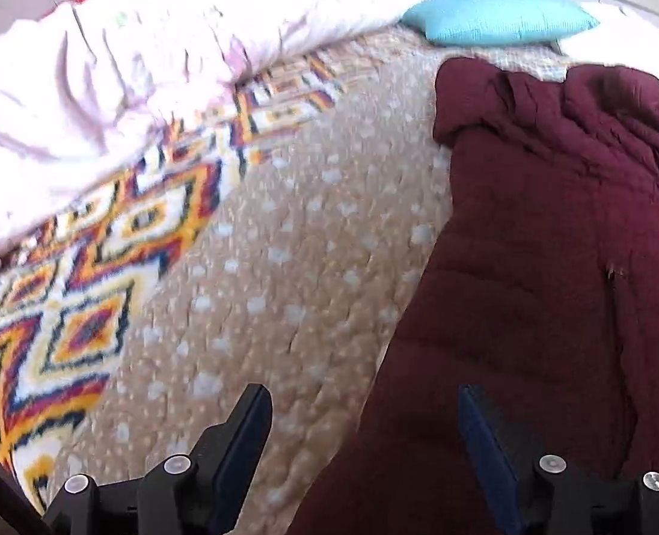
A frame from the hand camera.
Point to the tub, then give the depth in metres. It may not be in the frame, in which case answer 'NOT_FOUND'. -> NOT_FOUND
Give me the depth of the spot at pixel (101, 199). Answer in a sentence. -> Looking through the camera, the spot at pixel (101, 199) is about 0.361 meters away.
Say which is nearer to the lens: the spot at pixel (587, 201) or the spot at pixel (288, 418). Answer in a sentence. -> Comparing the spot at pixel (587, 201) and the spot at pixel (288, 418), the smaller distance from the camera belongs to the spot at pixel (288, 418).
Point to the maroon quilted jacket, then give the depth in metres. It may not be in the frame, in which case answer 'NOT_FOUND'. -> (579, 314), 0.156 meters
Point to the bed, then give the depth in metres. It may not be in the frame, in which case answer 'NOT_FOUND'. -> (309, 278), 0.227 meters
